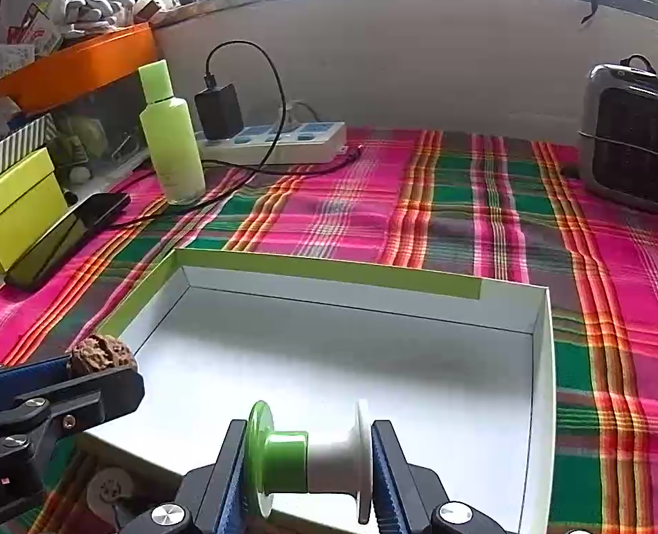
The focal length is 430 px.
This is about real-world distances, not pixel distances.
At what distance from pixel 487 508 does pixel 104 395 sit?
160mm

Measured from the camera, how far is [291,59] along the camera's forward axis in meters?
0.597

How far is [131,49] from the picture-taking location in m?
0.541

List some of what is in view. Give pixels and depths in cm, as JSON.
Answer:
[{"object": "green-and-white spool", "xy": [309, 463], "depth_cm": 9.4}]

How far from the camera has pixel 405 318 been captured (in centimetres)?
24.8

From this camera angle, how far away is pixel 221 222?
37.8 centimetres

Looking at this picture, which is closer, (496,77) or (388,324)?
(388,324)

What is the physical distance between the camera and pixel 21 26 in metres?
0.450

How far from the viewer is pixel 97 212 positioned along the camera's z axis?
0.419m

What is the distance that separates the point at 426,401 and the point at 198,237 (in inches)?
9.75

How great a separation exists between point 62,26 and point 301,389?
1.939ft

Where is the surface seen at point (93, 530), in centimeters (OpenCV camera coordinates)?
(-11.5, 12.6, 15.5)

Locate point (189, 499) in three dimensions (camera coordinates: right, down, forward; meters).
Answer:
(-0.028, 0.047, 0.074)

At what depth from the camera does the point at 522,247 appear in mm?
294

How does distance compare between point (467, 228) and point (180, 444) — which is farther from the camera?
point (467, 228)

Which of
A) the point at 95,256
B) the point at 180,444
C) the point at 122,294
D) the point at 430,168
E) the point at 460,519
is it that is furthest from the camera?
the point at 430,168

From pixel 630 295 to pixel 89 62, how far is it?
25.91 inches

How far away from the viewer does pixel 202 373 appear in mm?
232
